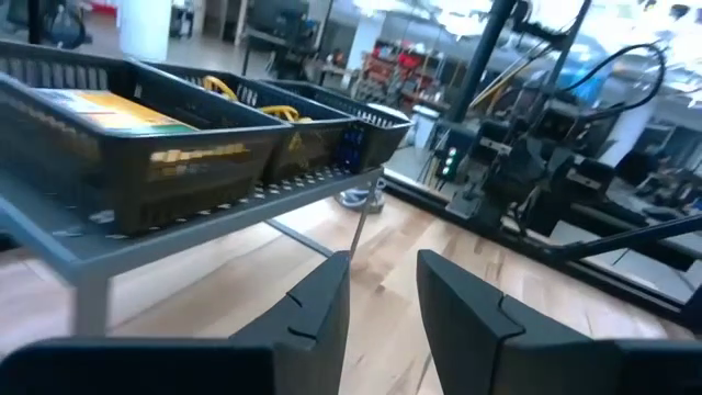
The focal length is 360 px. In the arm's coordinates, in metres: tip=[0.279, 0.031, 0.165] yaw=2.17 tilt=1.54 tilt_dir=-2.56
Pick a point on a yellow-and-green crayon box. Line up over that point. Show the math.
Yellow-and-green crayon box: pixel (104, 108)
Where the gripper would land: below the image
Error right in the image ≈ -0.169 m
Error up in the image ≈ 0.135 m
Image right, in the arm's axes = (cos(yaw), sin(yaw)) = (cos(2.17), sin(2.17)) = (-0.564, 0.826)
Image up, in the arm's axes = (-sin(yaw), cos(yaw)) = (-0.826, -0.564)
Move = error right × image right + error up × image up = -0.169 × (-0.564, 0.826) + 0.135 × (-0.826, -0.564) = (-0.016, -0.216) m
Goal = tip + move = (0.279, 0.031) + (-0.016, -0.216) = (0.263, -0.185) m
Length of the move = √((-0.016)² + (-0.216)²) = 0.217 m
Lined up already (within 0.02 m)? 0.217 ≥ 0.02, so no
